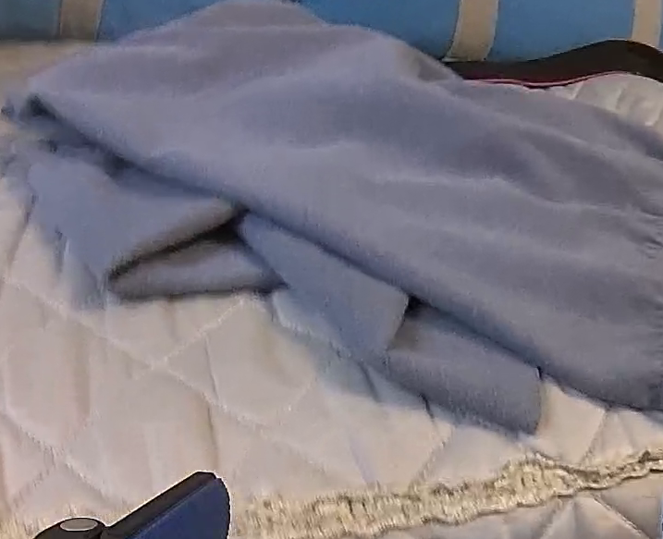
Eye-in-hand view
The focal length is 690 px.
Measured from the camera, point column 424, row 457 is 7.9 inches away.
Measured from the camera, point column 210, row 226 is 10.2 inches away.
Measured from the camera, point column 333, row 508 is 7.3 inches away.
Measured from the camera, point column 467, row 183 is 12.3 inches away.
Measured from the camera, point column 626, row 17 is 28.1 inches away.
Measured from the camera, point column 47, row 65 is 21.7 inches away.
